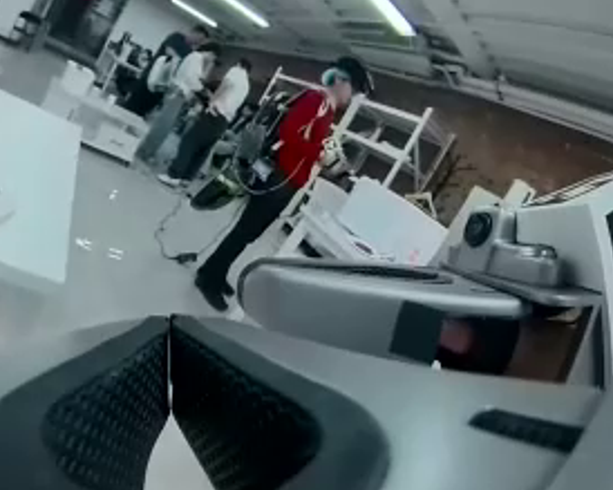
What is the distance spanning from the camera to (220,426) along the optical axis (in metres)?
0.10

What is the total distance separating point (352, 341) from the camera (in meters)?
0.14

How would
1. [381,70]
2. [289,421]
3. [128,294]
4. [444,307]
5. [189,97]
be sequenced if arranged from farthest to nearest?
[381,70] → [189,97] → [128,294] → [444,307] → [289,421]

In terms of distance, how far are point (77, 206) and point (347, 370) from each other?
7.104 ft

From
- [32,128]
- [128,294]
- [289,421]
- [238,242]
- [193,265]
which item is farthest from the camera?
[193,265]

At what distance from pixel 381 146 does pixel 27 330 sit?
3632 millimetres

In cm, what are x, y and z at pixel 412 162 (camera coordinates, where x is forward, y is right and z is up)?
(374.0, 116.2, 83.1)

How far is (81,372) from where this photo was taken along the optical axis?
0.07 m

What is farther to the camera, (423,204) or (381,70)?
(381,70)

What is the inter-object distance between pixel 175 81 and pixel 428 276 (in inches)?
138.89

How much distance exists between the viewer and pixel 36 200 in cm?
35.4

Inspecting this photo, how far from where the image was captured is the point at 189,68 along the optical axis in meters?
2.99

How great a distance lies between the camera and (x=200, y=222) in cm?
283.2

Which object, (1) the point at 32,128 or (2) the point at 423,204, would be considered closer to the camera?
(1) the point at 32,128

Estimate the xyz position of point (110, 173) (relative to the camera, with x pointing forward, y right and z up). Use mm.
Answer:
(2472, -1613, 549)

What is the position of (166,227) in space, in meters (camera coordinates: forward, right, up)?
(2.359, -1.000, 0.100)

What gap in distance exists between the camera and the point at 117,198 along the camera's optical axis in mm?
2195

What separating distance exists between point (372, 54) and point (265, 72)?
1.77m

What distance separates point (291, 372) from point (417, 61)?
14.818 feet

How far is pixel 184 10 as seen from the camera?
383.4 centimetres

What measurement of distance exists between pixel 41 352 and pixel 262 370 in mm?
55

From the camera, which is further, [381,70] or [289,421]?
[381,70]

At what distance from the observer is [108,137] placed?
2.54 m
